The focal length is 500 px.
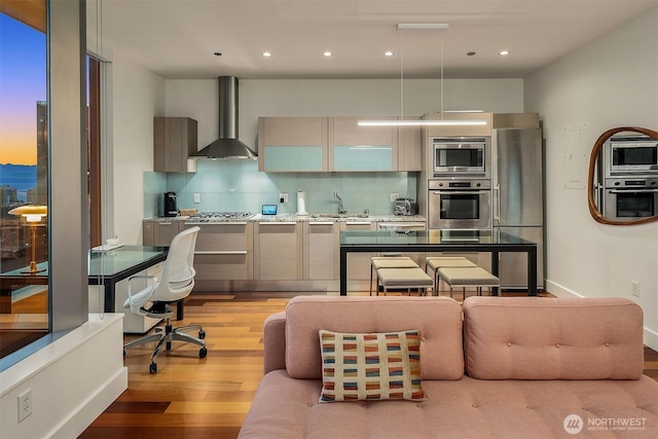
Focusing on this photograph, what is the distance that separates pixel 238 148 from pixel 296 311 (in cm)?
398

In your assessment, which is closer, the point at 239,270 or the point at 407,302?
the point at 407,302

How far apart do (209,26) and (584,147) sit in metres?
3.55

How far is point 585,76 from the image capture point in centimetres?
468

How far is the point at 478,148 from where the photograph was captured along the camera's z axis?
18.3ft

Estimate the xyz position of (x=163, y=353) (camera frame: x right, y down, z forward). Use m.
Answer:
(-1.23, 0.99, 3.71)

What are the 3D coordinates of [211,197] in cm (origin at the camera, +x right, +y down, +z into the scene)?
(-147, -27, 624)

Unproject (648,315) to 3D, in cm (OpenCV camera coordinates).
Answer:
(244, 73, 381)

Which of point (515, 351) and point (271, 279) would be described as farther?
point (271, 279)

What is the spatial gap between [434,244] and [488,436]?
1783 millimetres

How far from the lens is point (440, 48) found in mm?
4789

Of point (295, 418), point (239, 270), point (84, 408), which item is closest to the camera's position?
point (295, 418)

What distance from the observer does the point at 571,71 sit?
4.96 m

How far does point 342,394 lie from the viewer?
192cm

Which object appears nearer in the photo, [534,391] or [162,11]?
[534,391]

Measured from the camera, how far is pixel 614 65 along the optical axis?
4207 millimetres

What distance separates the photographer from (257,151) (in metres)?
6.22

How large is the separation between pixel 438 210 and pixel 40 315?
13.6 ft

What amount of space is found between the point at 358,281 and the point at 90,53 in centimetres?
354

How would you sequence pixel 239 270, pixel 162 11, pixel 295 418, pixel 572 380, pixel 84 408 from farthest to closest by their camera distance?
1. pixel 239 270
2. pixel 162 11
3. pixel 84 408
4. pixel 572 380
5. pixel 295 418

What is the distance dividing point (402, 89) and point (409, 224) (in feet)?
5.55

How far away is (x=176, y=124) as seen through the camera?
5.88 meters

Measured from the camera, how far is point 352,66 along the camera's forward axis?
549cm
